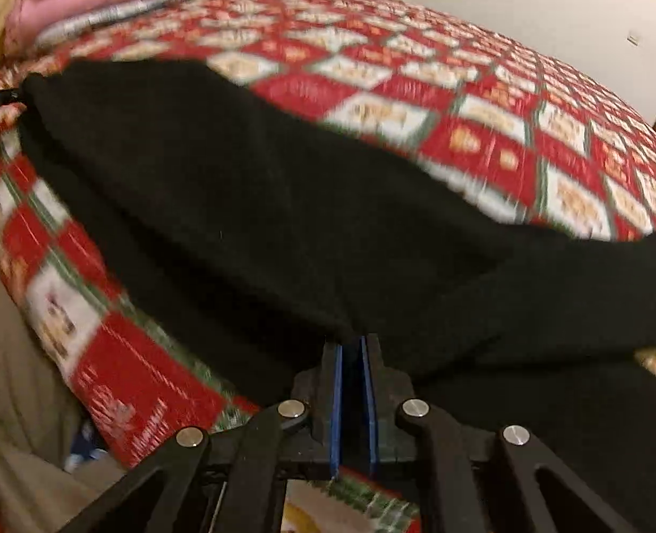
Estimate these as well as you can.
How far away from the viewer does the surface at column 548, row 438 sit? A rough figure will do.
It's roughly 0.11 meters from the lens.
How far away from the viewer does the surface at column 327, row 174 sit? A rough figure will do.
It's roughly 0.17 meters from the lens.
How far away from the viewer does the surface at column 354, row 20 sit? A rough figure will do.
It's roughly 0.52 meters from the lens.
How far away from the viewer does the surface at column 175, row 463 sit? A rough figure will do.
It's roughly 0.06 meters from the lens.
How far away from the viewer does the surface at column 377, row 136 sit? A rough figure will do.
It's roughly 0.22 meters from the lens.
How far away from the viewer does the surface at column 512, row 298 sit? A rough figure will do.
It's roughly 0.14 meters from the lens.
